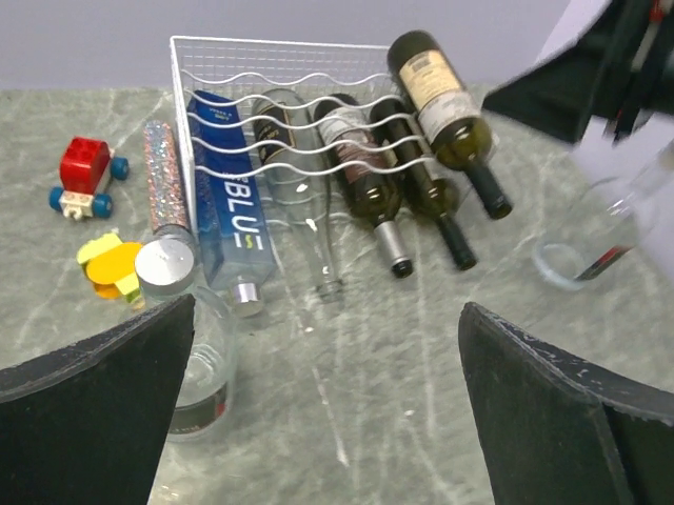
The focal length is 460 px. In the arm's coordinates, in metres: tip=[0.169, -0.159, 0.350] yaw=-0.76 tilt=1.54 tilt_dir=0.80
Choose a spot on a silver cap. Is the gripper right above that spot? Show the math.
Silver cap: pixel (163, 260)
Where the gripper would land: (233, 494)
Gap right in the image ≈ -0.072 m
Gap up in the image ≈ 0.078 m
Image right, in the arm's axes = (cos(yaw), sin(yaw)) = (cos(-0.76), sin(-0.76)) = (0.725, -0.689)
Image up, in the arm's axes = (-sin(yaw), cos(yaw)) = (0.689, 0.725)
Move = gap right · image right + gap up · image up = -0.072 · (0.725, -0.689) + 0.078 · (0.689, 0.725) = (0.002, 0.106) m
Goal = tip + move = (0.169, -0.159) + (0.002, 0.106) = (0.171, -0.053) m
Distance to move = √(0.002² + 0.106²) = 0.106 m
Lined up (within 0.02 m)? 0.106 ≥ 0.02, so no
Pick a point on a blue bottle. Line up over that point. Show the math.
Blue bottle: pixel (232, 228)
Where the gripper would land: (233, 494)
Gap right in the image ≈ -0.045 m
Gap up in the image ≈ 0.237 m
Image right, in the arm's axes = (cos(yaw), sin(yaw)) = (cos(-0.76), sin(-0.76)) = (0.725, -0.689)
Image up, in the arm's axes = (-sin(yaw), cos(yaw)) = (0.689, 0.725)
Move = gap right · image right + gap up · image up = -0.045 · (0.725, -0.689) + 0.237 · (0.689, 0.725) = (0.131, 0.203) m
Goal = tip + move = (0.169, -0.159) + (0.131, 0.203) = (0.300, 0.044) m
Distance to move = √(0.131² + 0.203²) = 0.242 m
Lined up before the move (within 0.02 m)? 0.242 ≥ 0.02, so no
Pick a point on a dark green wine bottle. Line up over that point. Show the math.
Dark green wine bottle: pixel (455, 126)
Where the gripper would land: (233, 494)
Gap right in the image ≈ 0.183 m
Gap up in the image ≈ 0.369 m
Image right, in the arm's axes = (cos(yaw), sin(yaw)) = (cos(-0.76), sin(-0.76)) = (0.725, -0.689)
Image up, in the arm's axes = (-sin(yaw), cos(yaw)) = (0.689, 0.725)
Move = gap right · image right + gap up · image up = 0.183 · (0.725, -0.689) + 0.369 · (0.689, 0.725) = (0.387, 0.141) m
Goal = tip + move = (0.169, -0.159) + (0.387, 0.141) = (0.556, -0.018) m
Distance to move = √(0.387² + 0.141²) = 0.412 m
Lined up before the move (within 0.02 m)? 0.412 ≥ 0.02, so no
